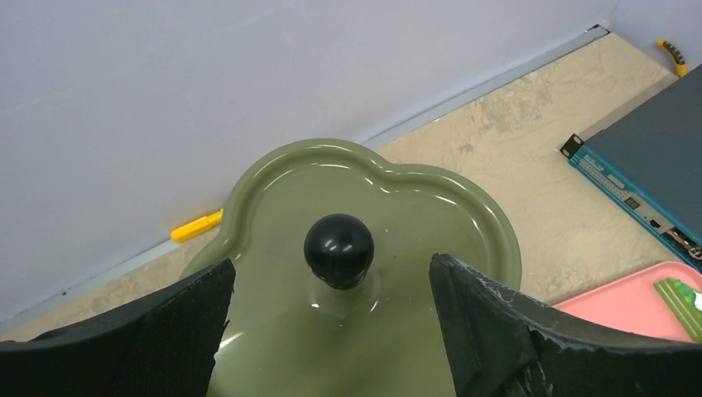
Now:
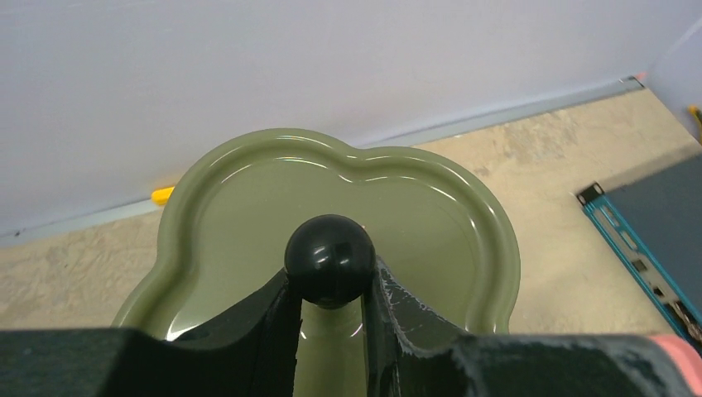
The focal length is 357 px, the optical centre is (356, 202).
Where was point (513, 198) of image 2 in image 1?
[500, 166]
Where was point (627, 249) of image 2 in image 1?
[618, 190]
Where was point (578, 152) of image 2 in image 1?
[555, 109]
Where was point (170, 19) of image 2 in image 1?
[152, 80]
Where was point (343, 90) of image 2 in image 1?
[318, 103]
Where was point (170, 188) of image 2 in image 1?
[189, 224]
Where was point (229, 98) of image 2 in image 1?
[219, 134]
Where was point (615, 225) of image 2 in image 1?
[601, 170]
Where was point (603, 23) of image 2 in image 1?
out of view
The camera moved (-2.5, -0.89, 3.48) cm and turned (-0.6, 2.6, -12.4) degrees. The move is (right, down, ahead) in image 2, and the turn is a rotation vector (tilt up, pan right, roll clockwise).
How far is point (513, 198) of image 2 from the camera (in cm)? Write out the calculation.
Same point in image 1: (500, 166)
Lens distortion: small
With the camera's turn undone = (500, 166) rotated by (0.6, -2.6, 12.4) degrees = (486, 192)
Parallax in x = 486 − 513 = -27 px
Pixels from centre = 486 − 356 = 130 px
Depth = (focal length × move right − pixels from centre × move ahead) ÷ parallax = (357 × (-2.5) − 130 × 3.48) ÷ (-27) = (-892.5 − 452.4) ÷ (-27) = -1344.9 ÷ (-27) = 49.8 cm
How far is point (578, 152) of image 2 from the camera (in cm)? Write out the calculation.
Same point in image 1: (555, 109)
Lens distortion: small
With the camera's turn undone = (555, 109) rotated by (0.6, -2.6, 12.4) degrees = (550, 150)
Parallax in x = 550 − 578 = -28 px
Pixels from centre = 550 − 356 = 194 px
Depth = (focal length × move right − pixels from centre × move ahead) ÷ parallax = (357 × (-2.5) − 194 × 3.48) ÷ (-28) = (-892.5 − 675.12) ÷ (-28) = -1567.62 ÷ (-28) = 56.0 cm
